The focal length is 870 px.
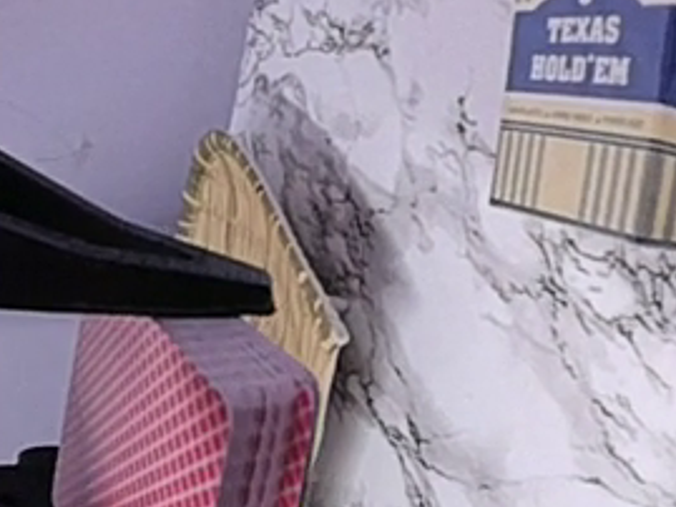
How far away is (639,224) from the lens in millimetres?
200

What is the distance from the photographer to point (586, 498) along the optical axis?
233 millimetres

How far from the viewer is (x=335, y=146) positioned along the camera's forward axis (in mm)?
398

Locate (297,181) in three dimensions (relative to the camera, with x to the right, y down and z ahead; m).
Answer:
(-0.020, -0.036, 0.436)

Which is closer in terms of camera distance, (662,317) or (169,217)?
(662,317)

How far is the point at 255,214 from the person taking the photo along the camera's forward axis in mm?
415

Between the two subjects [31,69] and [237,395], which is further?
[31,69]

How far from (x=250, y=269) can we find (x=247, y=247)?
0.281 m

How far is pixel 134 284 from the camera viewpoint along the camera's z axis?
0.135 m

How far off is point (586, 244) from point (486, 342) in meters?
0.057

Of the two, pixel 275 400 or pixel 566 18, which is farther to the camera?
pixel 566 18

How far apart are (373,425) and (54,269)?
237 millimetres

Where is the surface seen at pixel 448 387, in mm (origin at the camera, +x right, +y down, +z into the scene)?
(39, 47, 303)

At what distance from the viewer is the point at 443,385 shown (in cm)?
30.5

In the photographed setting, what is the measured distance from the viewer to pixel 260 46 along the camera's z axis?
0.498 m

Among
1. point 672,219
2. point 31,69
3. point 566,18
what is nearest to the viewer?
point 672,219

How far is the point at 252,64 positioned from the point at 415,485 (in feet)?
0.942

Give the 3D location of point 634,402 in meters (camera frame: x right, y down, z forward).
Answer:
(0.080, 0.038, 0.221)

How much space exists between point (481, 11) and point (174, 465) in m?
0.226

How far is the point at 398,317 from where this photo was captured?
1.108ft

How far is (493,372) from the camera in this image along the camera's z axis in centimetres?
28.1

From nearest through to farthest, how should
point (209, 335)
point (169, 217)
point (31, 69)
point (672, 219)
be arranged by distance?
1. point (209, 335)
2. point (672, 219)
3. point (31, 69)
4. point (169, 217)
